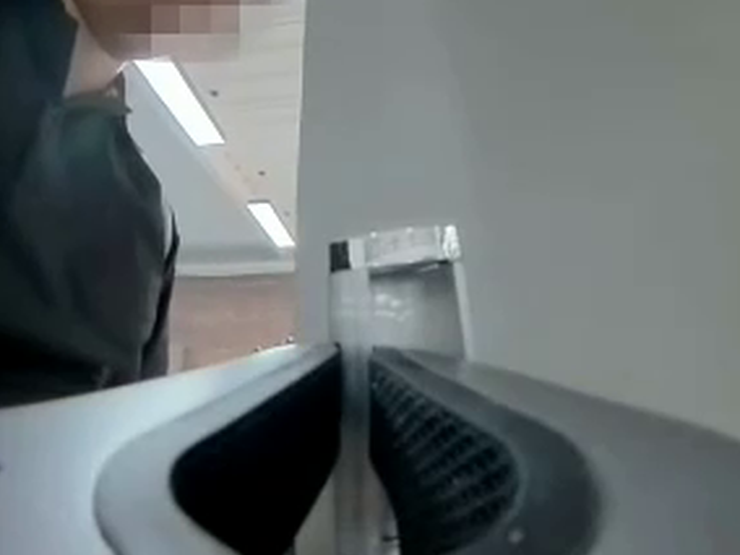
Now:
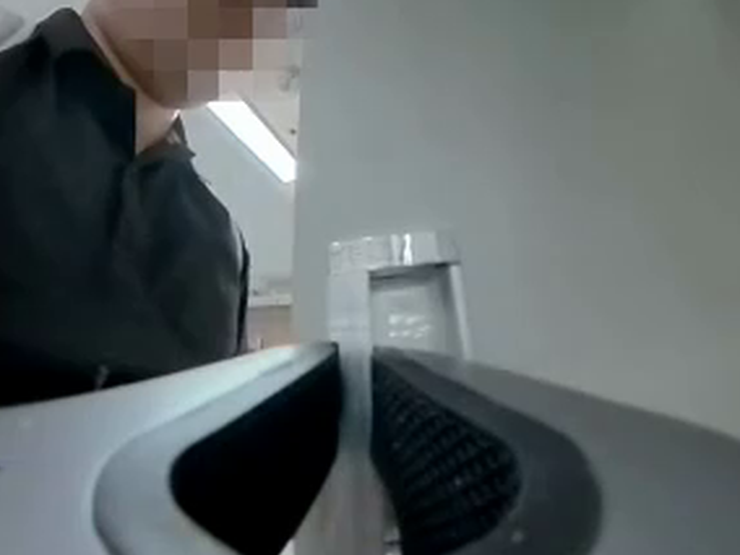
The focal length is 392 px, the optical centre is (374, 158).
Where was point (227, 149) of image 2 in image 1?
[142, 101]
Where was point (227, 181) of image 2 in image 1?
[137, 135]
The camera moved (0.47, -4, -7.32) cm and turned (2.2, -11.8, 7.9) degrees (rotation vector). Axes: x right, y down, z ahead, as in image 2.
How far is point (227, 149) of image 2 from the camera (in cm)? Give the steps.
Same point in image 1: (142, 101)
Lens distortion: too large to triangulate
Depth ≈ 263.2 cm
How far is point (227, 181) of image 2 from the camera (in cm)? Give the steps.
Same point in image 1: (137, 135)
Lens distortion: too large to triangulate
Depth ≈ 291.8 cm
